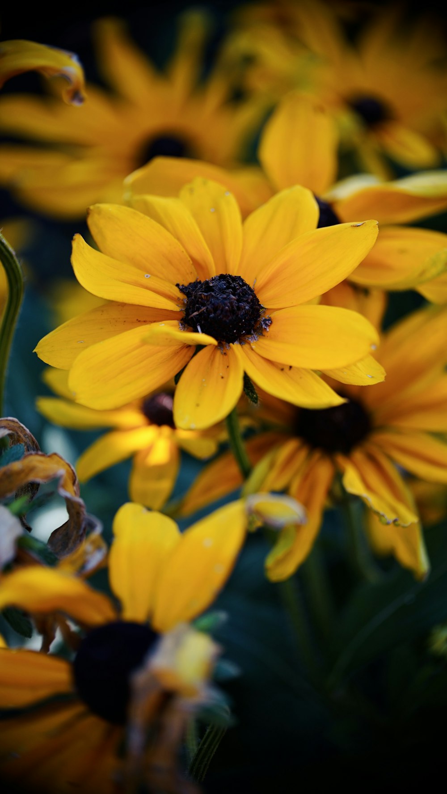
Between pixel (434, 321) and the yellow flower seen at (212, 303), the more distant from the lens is pixel (434, 321).
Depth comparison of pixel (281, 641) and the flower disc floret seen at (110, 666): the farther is pixel (281, 641).
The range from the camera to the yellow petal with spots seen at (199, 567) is 20.0 centimeters.
